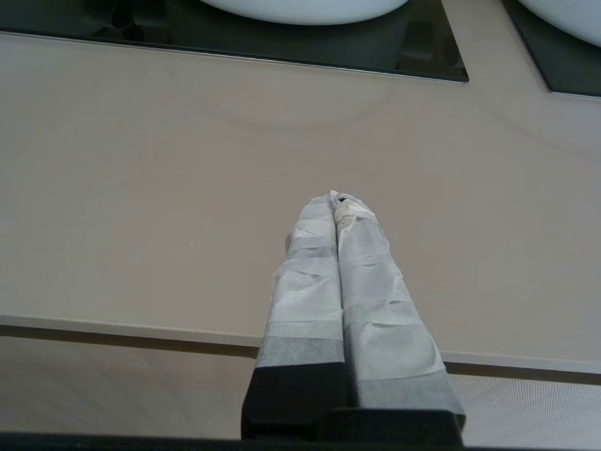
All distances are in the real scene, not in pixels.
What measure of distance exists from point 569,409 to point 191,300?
0.770 ft

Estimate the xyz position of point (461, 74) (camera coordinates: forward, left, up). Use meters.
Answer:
(0.392, -0.157, 0.147)

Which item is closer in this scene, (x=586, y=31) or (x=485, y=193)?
(x=485, y=193)

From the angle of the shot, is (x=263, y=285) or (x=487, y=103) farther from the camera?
(x=487, y=103)

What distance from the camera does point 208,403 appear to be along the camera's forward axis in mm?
236

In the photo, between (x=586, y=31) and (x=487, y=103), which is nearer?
(x=487, y=103)

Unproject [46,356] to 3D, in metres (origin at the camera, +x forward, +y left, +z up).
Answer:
(0.222, 0.141, -0.073)

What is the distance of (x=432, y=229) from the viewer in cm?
28.0

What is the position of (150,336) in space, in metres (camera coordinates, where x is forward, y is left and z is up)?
(0.224, 0.084, -0.062)

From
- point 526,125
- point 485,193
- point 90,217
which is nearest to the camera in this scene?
point 90,217

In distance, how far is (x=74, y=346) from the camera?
0.221m

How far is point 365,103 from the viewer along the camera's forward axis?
357 mm

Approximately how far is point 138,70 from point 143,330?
0.815ft

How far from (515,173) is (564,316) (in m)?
0.122

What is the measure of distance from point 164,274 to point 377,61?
0.290 meters

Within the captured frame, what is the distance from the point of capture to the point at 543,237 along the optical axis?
28.2 cm

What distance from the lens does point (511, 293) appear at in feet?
0.835

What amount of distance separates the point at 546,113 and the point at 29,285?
0.432 meters

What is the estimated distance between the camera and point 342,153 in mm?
317

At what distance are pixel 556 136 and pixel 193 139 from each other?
1.012ft

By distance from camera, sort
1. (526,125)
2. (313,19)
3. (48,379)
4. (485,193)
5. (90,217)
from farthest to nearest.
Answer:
(313,19) > (526,125) > (485,193) > (90,217) > (48,379)

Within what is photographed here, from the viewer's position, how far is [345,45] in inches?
16.05

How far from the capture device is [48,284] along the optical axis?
236 mm
